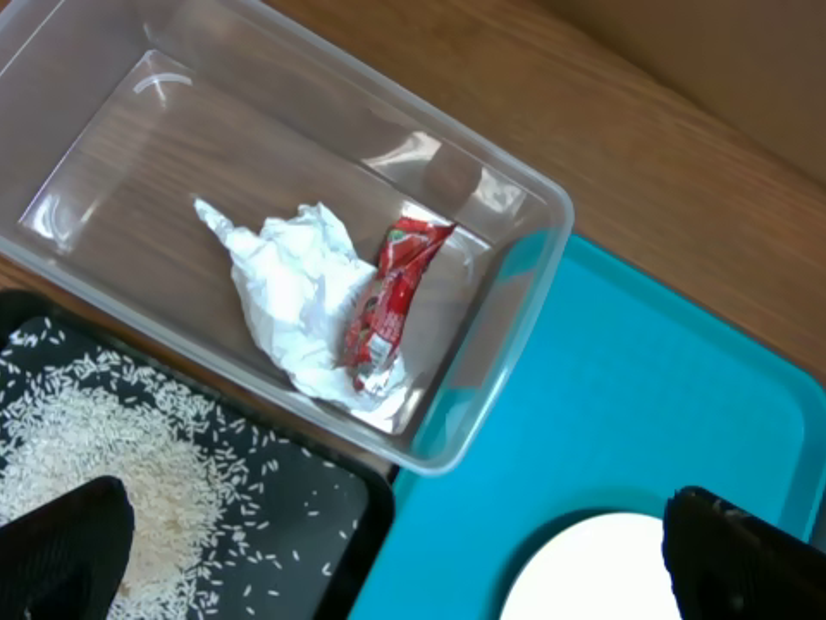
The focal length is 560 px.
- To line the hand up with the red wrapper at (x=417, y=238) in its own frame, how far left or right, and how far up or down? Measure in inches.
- Right by 0.4 in / down by 2.1 in
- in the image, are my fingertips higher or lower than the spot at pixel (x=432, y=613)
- Higher
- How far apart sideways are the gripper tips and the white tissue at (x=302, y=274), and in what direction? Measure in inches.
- Left by 2.4 in
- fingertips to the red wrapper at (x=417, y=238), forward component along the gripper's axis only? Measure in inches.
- 11.9 in
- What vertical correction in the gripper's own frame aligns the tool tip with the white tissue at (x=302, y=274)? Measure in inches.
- Down by 2.3 in
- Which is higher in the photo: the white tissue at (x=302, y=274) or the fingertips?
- The white tissue at (x=302, y=274)
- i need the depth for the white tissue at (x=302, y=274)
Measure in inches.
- 13.6 in
